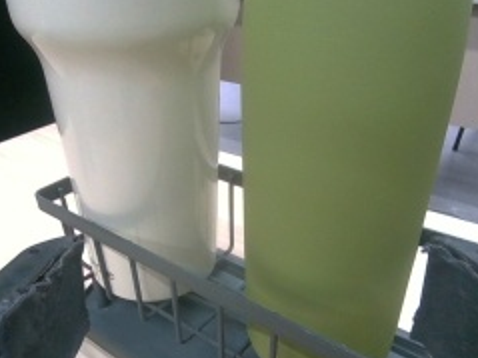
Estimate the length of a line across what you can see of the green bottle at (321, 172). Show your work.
True size ~ 6.3 cm
Endpoints: (244, 170), (434, 175)
Size in the image = sqrt((434 - 244)**2 + (175 - 170)**2) = 190 px
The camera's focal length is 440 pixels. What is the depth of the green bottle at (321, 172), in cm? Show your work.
Distance = focal length * true size / size in the image = 440 * 6.3 / 190 = 14.6 cm
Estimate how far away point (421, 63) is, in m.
0.117
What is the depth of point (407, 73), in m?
0.118
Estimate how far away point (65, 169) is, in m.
0.492
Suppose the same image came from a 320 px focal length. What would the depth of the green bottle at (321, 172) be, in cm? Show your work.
Distance = focal length * true size / size in the image = 320 * 6.3 / 190 = 10.6 cm
